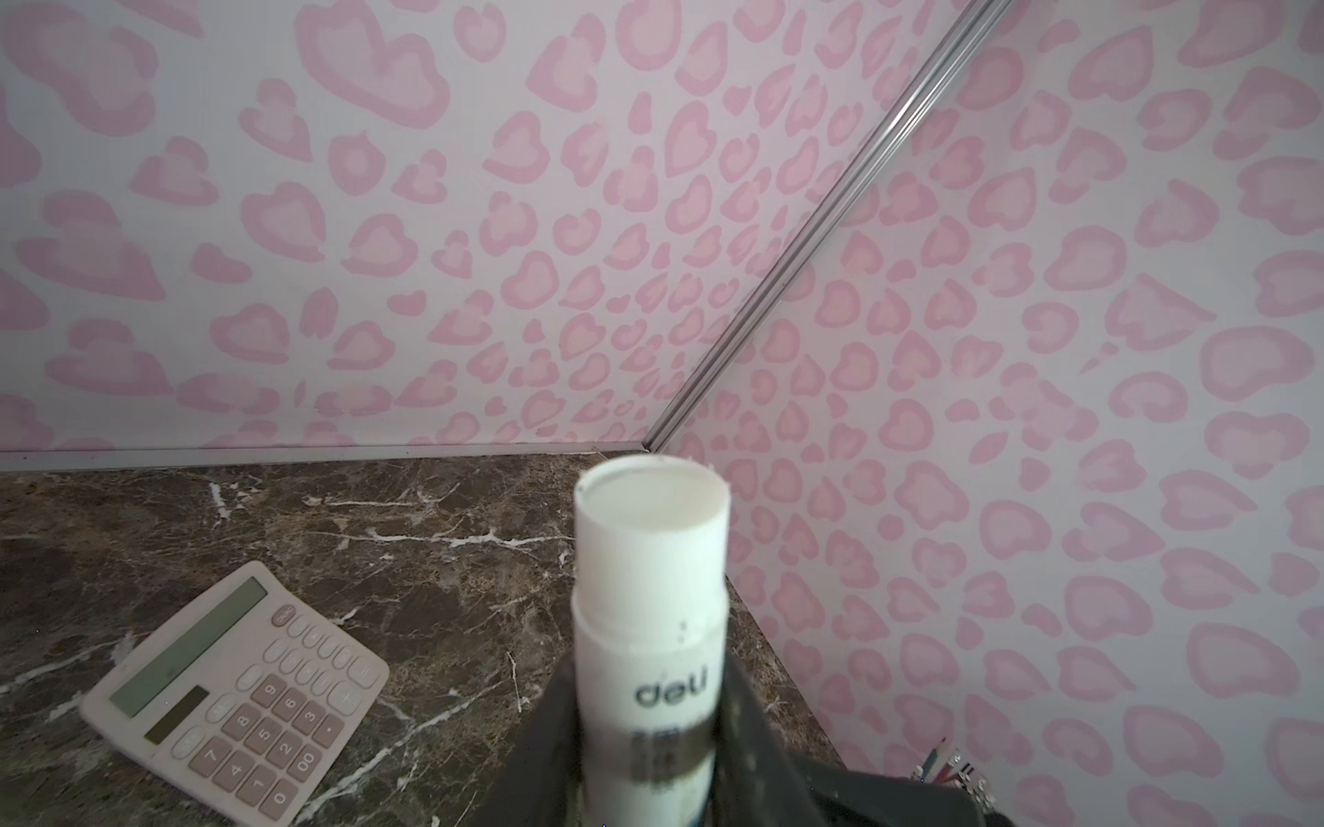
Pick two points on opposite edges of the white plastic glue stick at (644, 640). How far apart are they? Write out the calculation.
Actual span ≈ 2.3 cm
Opposite edges: (574, 640), (725, 642)
Apparent span = sqrt((725 - 574)^2 + (642 - 640)^2) = 151 px
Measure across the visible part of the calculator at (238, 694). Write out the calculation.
Actual span ≈ 14.7 cm
Opposite edges: (156, 630), (329, 766)
Apparent span = sqrt((329 - 156)^2 + (766 - 630)^2) = 220 px
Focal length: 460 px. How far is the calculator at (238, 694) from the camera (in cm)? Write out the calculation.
Depth = focal length * actual span / apparent span = 460 * 14.7 / 220 = 30.7 cm
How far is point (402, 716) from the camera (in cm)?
39.4
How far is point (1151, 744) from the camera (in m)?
0.499
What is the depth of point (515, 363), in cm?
61.7
